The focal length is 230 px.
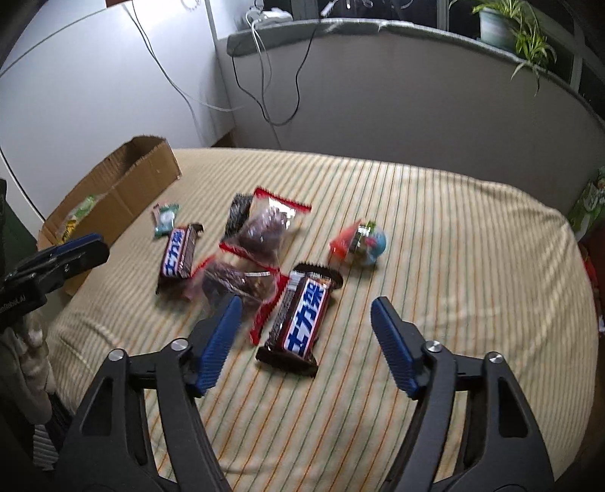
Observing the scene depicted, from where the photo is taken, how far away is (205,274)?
6.37 inches

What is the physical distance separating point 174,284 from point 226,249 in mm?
59

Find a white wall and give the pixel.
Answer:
(94, 94)

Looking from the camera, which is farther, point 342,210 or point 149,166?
point 149,166

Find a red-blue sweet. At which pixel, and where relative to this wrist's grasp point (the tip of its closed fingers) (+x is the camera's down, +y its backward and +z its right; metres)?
[359, 242], offset (-0.034, -0.049, 0.042)

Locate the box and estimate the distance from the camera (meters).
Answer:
[125, 189], 0.226 meters

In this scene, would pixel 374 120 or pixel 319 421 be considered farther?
pixel 374 120

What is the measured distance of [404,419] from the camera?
10.4 centimetres

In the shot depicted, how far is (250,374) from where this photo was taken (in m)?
0.14

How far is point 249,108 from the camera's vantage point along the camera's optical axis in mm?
612

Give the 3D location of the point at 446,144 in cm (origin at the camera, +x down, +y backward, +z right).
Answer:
(-23.9, -47.5, 36.0)

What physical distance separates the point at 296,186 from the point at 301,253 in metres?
0.09

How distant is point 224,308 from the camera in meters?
0.09

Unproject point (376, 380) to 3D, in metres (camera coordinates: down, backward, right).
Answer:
(0.092, -0.126, 0.047)

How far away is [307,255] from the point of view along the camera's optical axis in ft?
0.64

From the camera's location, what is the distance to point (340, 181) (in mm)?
251

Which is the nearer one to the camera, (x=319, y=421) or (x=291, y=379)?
(x=319, y=421)

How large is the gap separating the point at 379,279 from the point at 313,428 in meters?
0.12

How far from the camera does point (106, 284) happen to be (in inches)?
7.58

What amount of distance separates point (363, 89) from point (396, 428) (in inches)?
23.81
